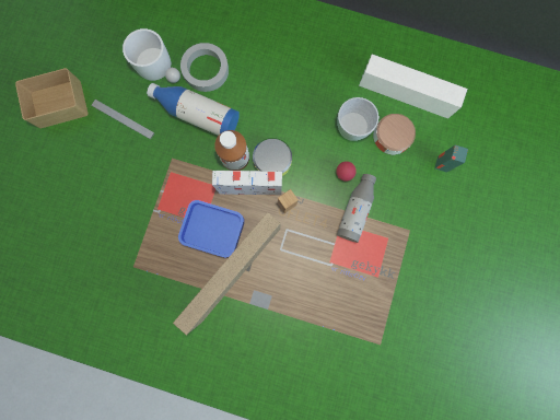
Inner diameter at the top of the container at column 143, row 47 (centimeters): 7.8
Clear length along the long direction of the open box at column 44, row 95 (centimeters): 11.1
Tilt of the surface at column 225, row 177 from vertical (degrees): 90
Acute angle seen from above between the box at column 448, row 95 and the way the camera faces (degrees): 71
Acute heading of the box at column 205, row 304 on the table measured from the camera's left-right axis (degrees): 50
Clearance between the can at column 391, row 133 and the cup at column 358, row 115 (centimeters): 0.8
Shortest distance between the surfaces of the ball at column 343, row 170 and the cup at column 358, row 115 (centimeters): 4.9
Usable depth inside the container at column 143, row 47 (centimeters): 6.1
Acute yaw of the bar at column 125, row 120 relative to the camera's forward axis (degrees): 62
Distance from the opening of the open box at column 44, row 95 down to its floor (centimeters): 4.8
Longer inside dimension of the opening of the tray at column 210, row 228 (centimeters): 11.0
